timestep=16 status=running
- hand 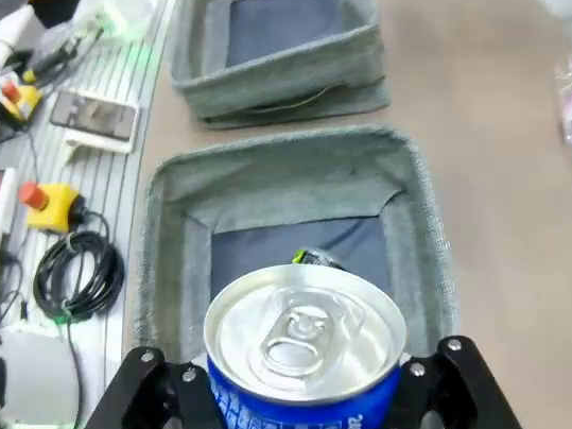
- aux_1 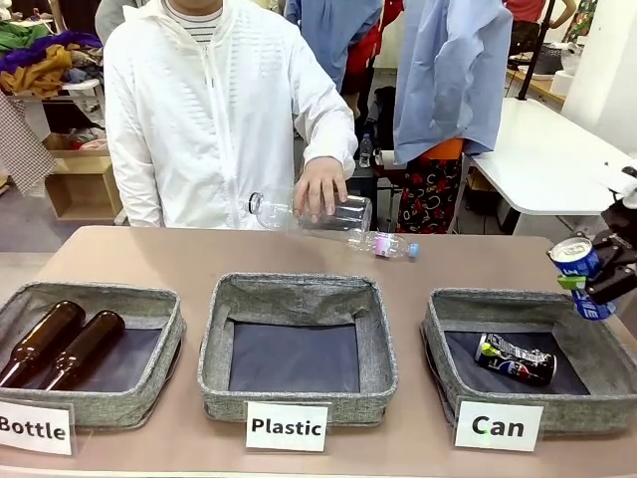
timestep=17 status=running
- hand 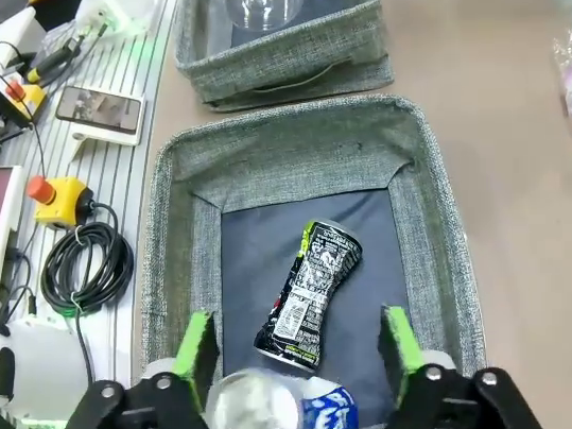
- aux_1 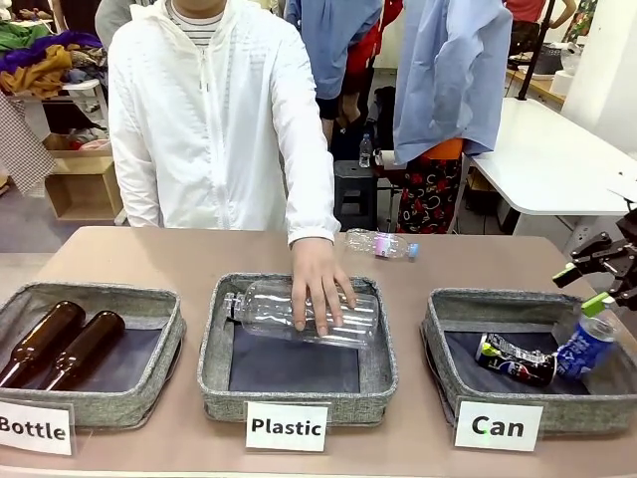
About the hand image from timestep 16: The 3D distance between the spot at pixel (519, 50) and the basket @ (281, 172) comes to 14 inches.
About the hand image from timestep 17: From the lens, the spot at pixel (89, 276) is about 21 inches away.
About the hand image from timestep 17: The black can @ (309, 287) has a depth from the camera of 11 inches.
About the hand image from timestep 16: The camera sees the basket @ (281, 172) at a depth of 14 inches.
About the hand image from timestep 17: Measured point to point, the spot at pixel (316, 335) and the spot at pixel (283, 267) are 3 inches apart.
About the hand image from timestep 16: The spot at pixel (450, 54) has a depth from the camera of 16 inches.
